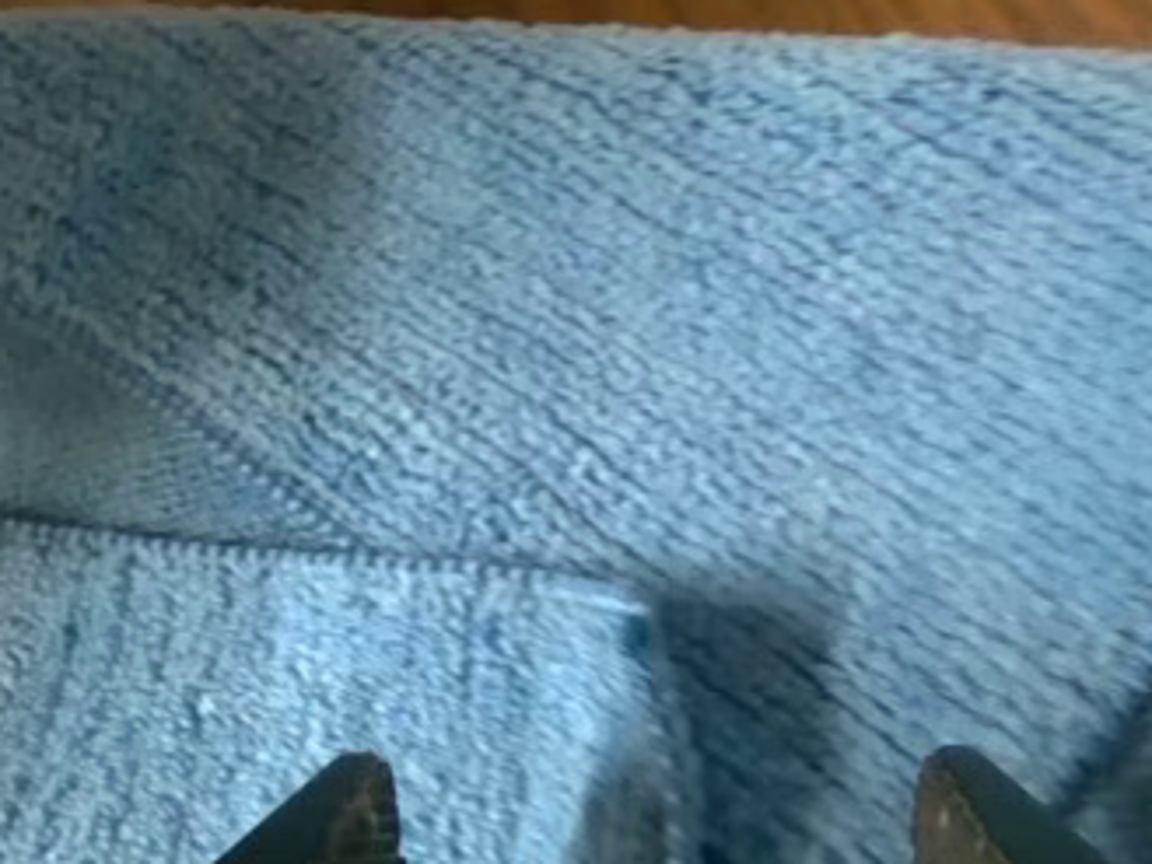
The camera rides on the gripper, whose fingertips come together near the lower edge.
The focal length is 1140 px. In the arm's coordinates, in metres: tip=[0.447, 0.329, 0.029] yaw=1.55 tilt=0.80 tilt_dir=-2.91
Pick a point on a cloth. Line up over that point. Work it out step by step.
Cloth: at (646, 425)
Spot straight below the gripper: (684, 836)
Error right in the image ≈ -0.006 m
Error up in the image ≈ 0.044 m
Image right, in the arm's axes = (cos(yaw), sin(yaw)) = (cos(1.55), sin(1.55)) = (0.021, 1.000)
Image up, in the arm's axes = (-sin(yaw), cos(yaw)) = (-1.000, 0.021)
Move = error right × image right + error up × image up = -0.006 × (0.021, 1.000) + 0.044 × (-1.000, 0.021) = (-0.044, -0.005) m
Target = tip + move = (0.447, 0.329) + (-0.044, -0.005) = (0.403, 0.324) m
Distance to move = √((-0.044)² + (-0.005)²) = 0.044 m
Lined up before moving (within 0.02 m)? 0.044 ≥ 0.02, so no
